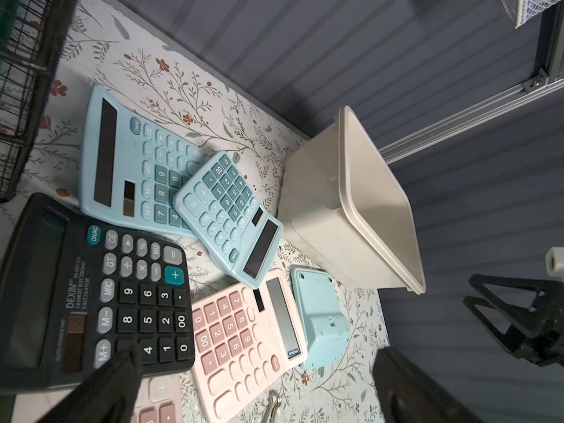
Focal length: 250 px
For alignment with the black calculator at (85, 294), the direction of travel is left.
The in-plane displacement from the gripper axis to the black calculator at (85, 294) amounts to 13 centimetres to the left and 4 centimetres down.
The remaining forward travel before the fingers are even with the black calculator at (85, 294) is 8 centimetres.
